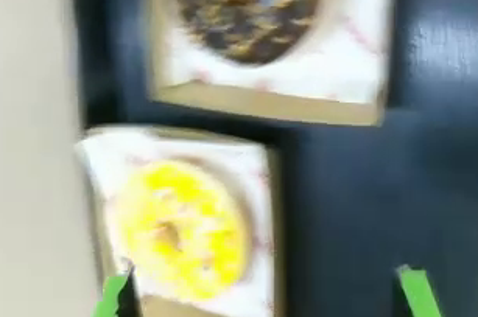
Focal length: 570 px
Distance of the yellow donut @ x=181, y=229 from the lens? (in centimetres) I'd say 33 centimetres.
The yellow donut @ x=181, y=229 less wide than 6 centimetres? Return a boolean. false
